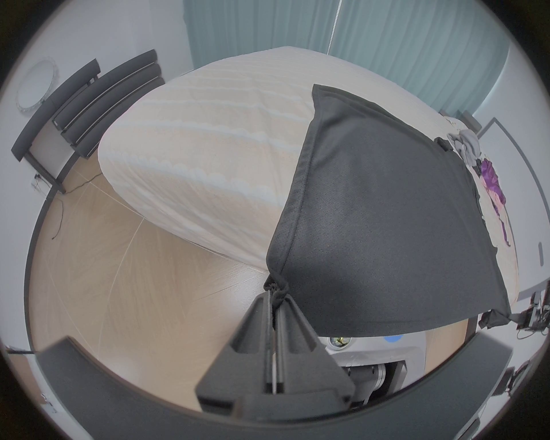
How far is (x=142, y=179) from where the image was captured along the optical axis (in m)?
0.198

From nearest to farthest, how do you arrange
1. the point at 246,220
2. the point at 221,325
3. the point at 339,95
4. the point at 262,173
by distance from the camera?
1. the point at 262,173
2. the point at 246,220
3. the point at 339,95
4. the point at 221,325

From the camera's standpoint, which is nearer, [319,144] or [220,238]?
[319,144]

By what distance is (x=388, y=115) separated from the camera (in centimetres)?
25.0

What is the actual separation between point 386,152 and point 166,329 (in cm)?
80.9

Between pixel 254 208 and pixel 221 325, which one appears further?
pixel 221 325

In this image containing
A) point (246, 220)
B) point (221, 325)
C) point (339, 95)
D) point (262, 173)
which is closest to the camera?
point (262, 173)

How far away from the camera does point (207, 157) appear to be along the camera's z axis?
0.167m

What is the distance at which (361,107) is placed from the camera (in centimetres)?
23.8

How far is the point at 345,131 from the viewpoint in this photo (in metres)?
0.201

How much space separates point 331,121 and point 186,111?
0.816 feet

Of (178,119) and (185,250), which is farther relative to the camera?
(185,250)

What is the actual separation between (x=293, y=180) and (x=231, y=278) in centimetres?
46.1

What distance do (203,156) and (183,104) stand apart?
0.562ft

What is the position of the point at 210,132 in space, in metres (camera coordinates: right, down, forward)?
(-0.089, -0.122, 0.180)

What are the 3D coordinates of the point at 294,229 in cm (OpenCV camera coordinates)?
(1.9, 0.9, 14.1)

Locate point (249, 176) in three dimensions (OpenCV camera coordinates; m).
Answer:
(-0.028, -0.049, 0.162)

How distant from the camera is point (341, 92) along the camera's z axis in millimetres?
244

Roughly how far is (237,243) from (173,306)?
0.449 meters

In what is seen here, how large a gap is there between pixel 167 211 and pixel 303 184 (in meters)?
0.268

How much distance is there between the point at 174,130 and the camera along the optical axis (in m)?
0.180

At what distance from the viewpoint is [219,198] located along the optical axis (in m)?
0.175

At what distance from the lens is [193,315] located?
435mm
